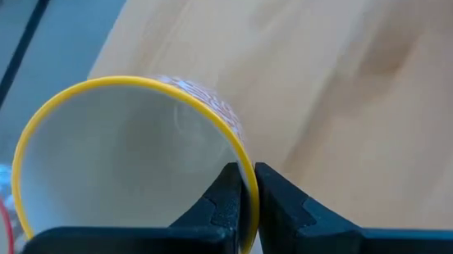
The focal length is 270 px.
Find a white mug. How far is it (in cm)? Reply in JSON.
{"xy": [130, 142], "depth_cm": 13.1}
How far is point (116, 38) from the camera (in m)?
0.25
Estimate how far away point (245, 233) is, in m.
0.09
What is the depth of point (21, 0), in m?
1.44
